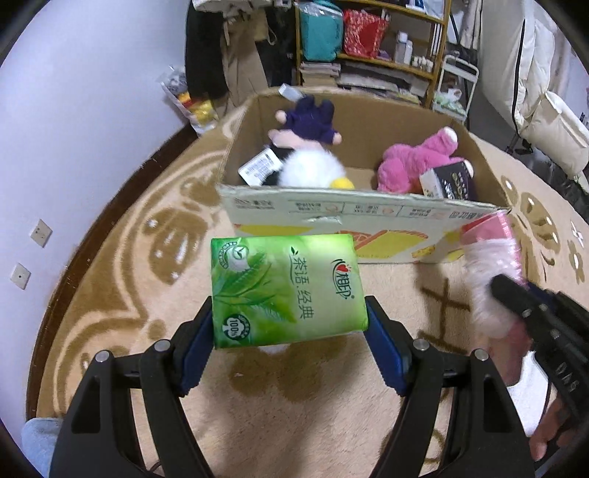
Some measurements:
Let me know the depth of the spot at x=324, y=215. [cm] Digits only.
15.0
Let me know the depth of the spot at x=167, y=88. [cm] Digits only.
75.1
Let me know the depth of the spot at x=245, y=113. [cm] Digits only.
18.0
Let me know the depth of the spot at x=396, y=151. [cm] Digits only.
22.7
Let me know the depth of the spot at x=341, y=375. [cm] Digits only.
16.3
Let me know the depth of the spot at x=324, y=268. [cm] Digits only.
10.5
